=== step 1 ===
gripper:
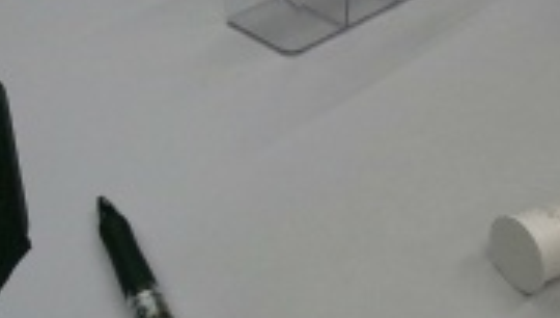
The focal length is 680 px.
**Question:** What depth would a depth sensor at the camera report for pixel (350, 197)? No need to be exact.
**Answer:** 27 cm.

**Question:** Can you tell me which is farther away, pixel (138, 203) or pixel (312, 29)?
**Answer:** Pixel (312, 29).

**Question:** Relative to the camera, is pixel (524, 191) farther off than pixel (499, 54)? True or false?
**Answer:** False.

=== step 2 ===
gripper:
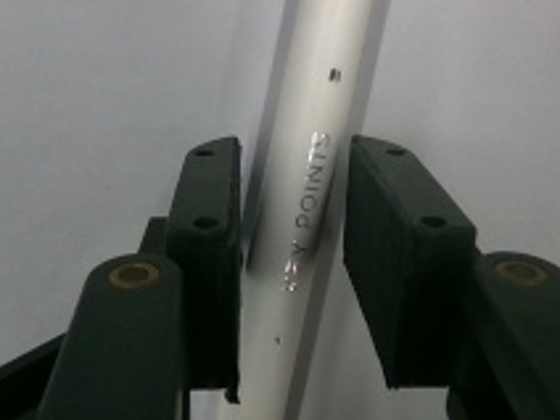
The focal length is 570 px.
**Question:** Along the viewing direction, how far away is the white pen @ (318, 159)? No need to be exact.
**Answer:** 9 cm.

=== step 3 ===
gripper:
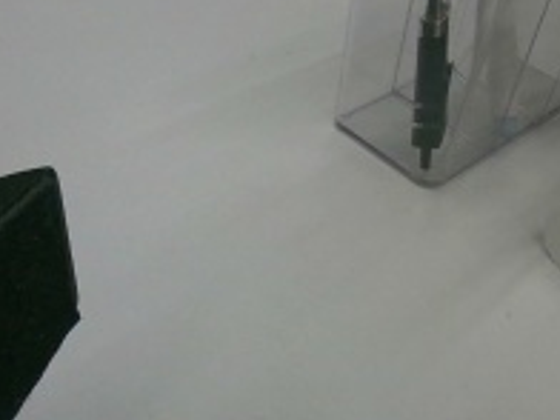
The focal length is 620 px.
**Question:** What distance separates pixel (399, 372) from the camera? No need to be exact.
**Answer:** 19 cm.

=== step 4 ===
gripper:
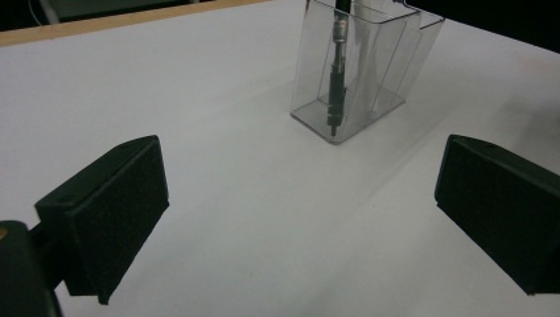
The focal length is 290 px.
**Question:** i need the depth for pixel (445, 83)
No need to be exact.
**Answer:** 36 cm.

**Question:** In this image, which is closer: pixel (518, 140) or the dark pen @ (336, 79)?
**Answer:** The dark pen @ (336, 79).

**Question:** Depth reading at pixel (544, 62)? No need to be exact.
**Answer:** 43 cm.

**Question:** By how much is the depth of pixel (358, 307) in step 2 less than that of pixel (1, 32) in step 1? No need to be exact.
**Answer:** 29 cm.

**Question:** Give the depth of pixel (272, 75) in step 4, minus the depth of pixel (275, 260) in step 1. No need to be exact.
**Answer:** 8 cm.

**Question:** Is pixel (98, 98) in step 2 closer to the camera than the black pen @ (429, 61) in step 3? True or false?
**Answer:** True.

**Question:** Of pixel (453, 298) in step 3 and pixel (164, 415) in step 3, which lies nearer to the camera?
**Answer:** Pixel (164, 415) in step 3.

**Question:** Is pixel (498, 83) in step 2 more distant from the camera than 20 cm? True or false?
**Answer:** False.

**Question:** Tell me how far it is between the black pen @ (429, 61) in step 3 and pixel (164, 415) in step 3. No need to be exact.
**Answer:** 15 cm.

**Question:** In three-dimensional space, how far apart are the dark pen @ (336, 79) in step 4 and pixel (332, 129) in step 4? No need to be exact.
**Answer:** 4 cm.

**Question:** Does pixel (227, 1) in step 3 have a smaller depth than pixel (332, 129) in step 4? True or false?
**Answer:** False.

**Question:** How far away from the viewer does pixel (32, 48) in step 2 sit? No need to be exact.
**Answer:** 11 cm.

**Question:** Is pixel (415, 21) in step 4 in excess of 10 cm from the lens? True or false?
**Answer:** True.

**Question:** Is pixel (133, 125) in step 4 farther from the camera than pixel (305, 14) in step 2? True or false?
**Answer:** True.

